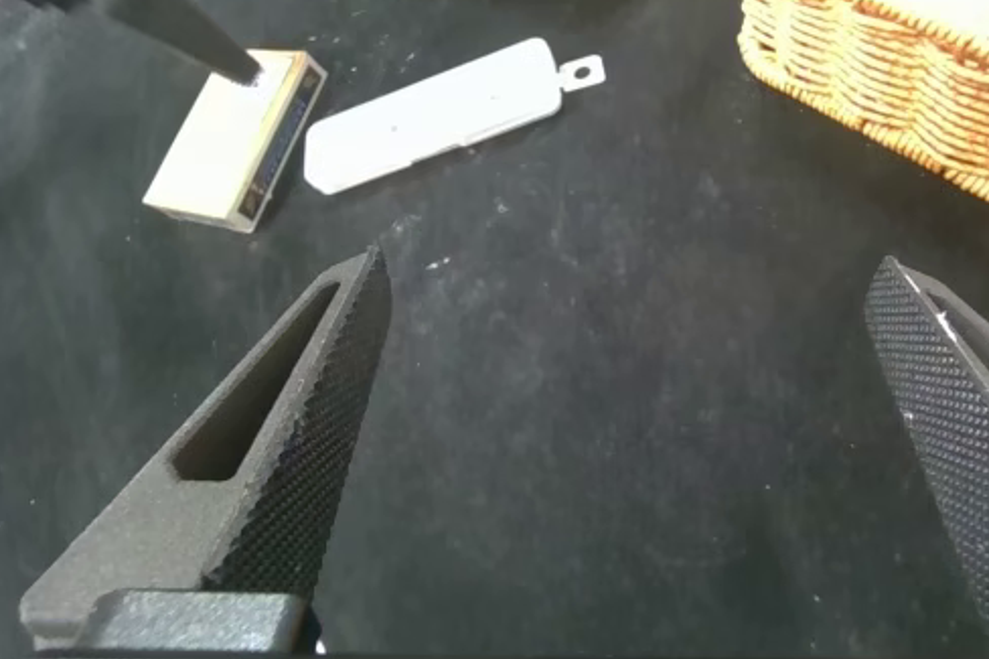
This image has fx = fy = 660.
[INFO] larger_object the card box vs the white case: The white case
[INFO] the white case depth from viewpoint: 30 centimeters
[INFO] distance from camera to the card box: 33 centimeters
